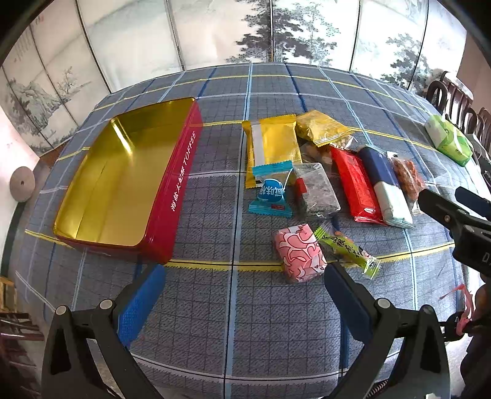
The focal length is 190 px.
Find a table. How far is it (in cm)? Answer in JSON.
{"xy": [276, 86], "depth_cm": 34.6}
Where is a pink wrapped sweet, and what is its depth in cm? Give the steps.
Location: (299, 251)
Endpoints: (280, 260), (320, 245)
Size in the image = sqrt((320 - 280)^2 + (260 - 245)^2) = 43 px
Physical size ≈ 3.6 cm
Distance from the camera = focal length * physical size / size in the image = 190 * 3.6 / 43 = 15.9 cm
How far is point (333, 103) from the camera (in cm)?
30.5
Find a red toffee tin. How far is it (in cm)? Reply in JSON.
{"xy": [122, 187], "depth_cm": 23.3}
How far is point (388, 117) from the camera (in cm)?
28.9
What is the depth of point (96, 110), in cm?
42.0
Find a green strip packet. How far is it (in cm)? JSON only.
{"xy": [346, 250], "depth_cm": 15.3}
